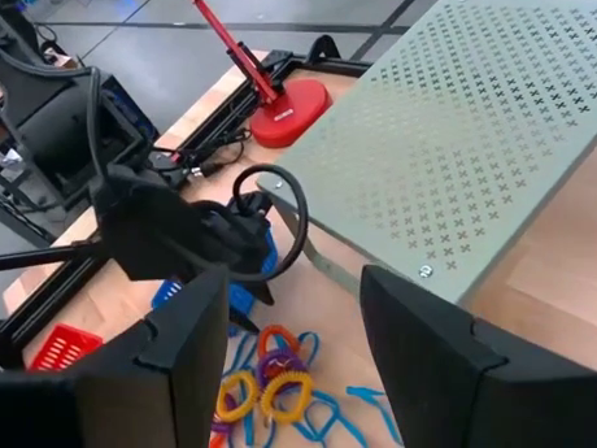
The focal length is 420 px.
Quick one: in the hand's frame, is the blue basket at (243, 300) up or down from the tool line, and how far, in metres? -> The gripper should go 0.222 m down.
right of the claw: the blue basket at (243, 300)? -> Nope
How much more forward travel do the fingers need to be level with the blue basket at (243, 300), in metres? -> 0.341 m or so.
